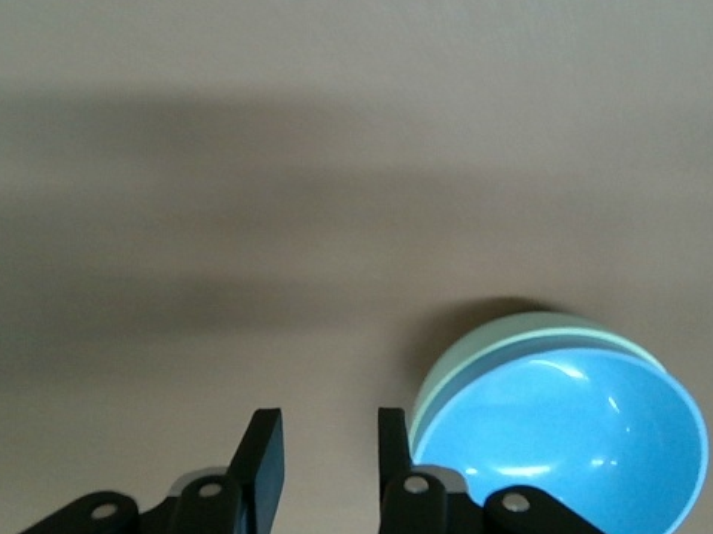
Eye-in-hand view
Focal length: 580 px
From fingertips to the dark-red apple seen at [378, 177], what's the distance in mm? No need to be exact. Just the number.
dark-red apple not visible

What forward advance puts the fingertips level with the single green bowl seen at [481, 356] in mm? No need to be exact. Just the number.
96

